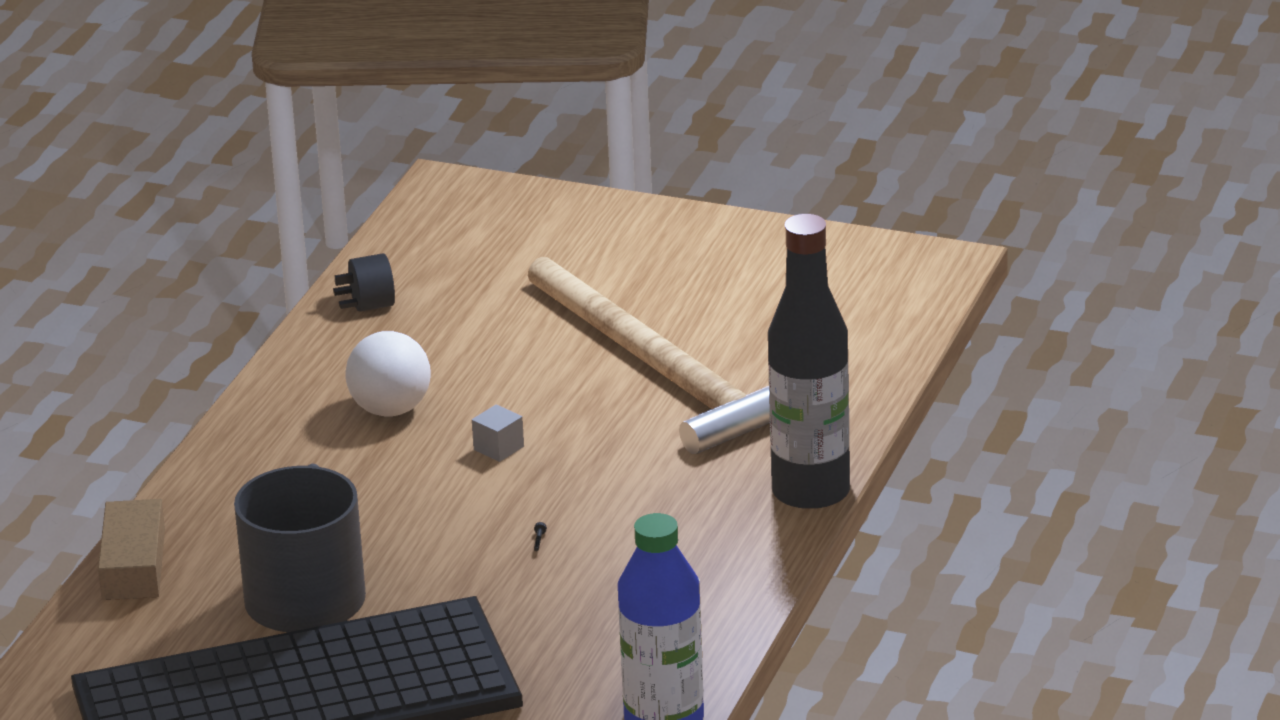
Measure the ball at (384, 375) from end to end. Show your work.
Real size ~ 6.6 cm
Edges: (357, 403), (417, 343)
Size in the image = sqrt((417 - 357)**2 + (403 - 343)**2) = 85 px
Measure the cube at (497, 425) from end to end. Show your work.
Real size ~ 4.6 cm
Edges: (496, 404), (499, 461)
Size in the image = sqrt((499 - 496)**2 + (461 - 404)**2) = 57 px
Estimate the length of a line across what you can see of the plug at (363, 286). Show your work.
Real size ~ 4.3 cm
Edges: (358, 257), (367, 309)
Size in the image = sqrt((367 - 358)**2 + (309 - 257)**2) = 53 px
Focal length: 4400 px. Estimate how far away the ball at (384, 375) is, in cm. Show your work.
Depth = focal length * real size / size in the image = 4400 * 6.6 / 85 = 341.6 cm
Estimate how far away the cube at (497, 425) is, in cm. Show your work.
Depth = focal length * real size / size in the image = 4400 * 4.6 / 57 = 355.1 cm
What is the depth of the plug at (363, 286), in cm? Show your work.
Depth = focal length * real size / size in the image = 4400 * 4.3 / 53 = 357.0 cm
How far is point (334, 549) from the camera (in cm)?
319.0
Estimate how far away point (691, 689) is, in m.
3.077
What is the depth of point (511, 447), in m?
3.407
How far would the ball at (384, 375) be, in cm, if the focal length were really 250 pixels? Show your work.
Depth = focal length * real size / size in the image = 250 * 6.6 / 85 = 19.4 cm
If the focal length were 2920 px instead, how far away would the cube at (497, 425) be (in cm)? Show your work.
Depth = focal length * real size / size in the image = 2920 * 4.6 / 57 = 235.6 cm
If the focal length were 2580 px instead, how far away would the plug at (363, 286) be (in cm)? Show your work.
Depth = focal length * real size / size in the image = 2580 * 4.3 / 53 = 209.3 cm
